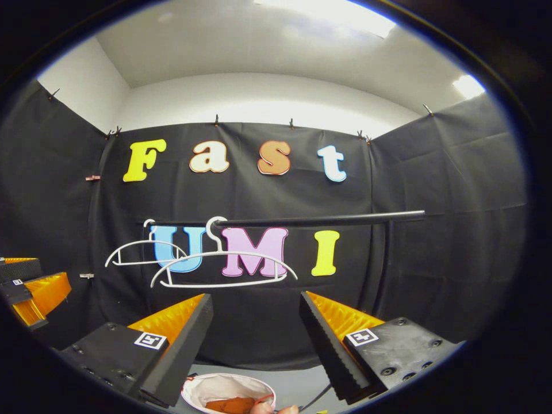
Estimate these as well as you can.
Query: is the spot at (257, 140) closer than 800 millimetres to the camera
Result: No.
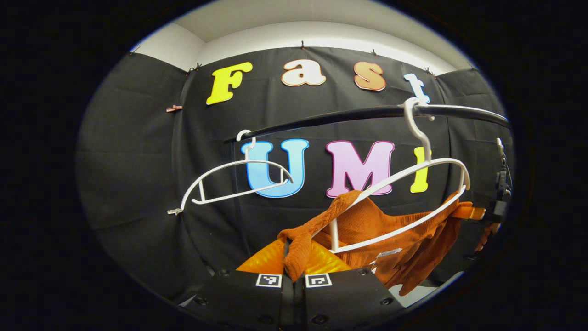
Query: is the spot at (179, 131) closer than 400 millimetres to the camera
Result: No.
